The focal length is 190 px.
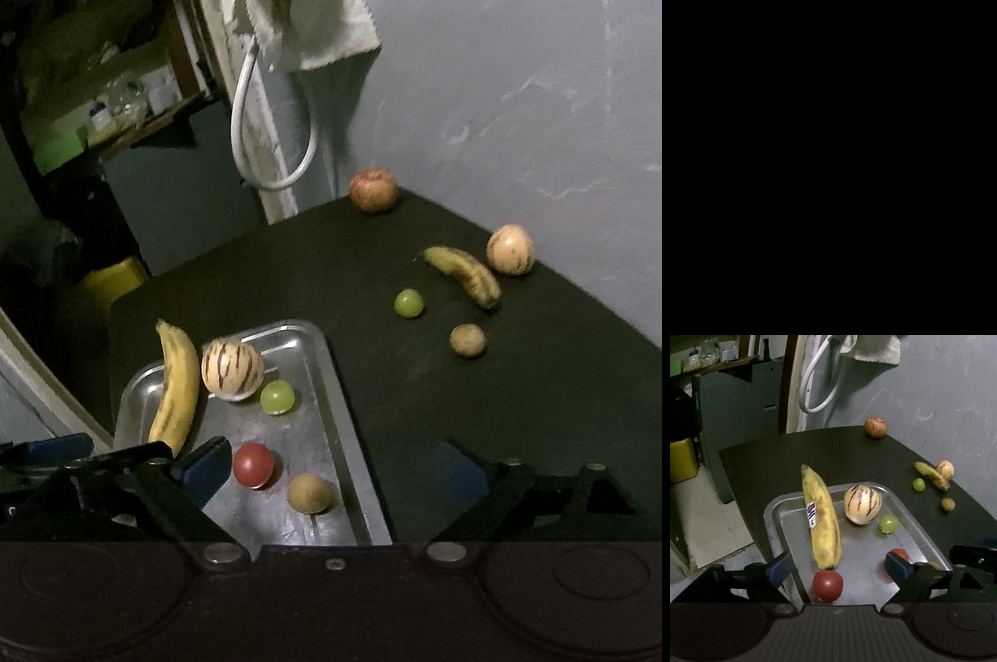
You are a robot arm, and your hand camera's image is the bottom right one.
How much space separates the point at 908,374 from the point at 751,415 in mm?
849

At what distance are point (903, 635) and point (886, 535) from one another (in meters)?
0.22

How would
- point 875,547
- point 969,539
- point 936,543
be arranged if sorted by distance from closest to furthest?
point 875,547, point 936,543, point 969,539

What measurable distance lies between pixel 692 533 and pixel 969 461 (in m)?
1.42

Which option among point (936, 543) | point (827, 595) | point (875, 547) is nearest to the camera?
point (827, 595)

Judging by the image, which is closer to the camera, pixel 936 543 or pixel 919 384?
pixel 936 543

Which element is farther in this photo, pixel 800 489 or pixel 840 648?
pixel 800 489

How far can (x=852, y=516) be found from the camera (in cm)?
23.6

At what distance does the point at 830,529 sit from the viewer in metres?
0.20

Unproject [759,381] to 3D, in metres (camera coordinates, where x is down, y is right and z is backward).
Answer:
(-0.643, -0.404, -0.814)

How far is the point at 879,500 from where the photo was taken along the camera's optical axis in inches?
9.25

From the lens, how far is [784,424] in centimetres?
76.5

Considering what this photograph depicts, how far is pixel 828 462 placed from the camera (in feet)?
1.20

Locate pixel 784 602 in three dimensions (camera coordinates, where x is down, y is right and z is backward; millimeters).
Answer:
(43, -21, -66)

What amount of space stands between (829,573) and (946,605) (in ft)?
0.42

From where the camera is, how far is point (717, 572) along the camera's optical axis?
84 millimetres

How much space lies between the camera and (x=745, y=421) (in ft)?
3.01

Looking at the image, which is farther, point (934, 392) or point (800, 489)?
point (934, 392)

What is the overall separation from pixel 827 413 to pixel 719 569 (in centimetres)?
77.4

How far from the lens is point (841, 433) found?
0.48m

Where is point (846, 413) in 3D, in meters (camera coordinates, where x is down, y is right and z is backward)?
(-0.330, 0.046, -0.668)

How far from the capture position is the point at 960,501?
367mm

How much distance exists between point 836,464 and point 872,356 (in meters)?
0.39
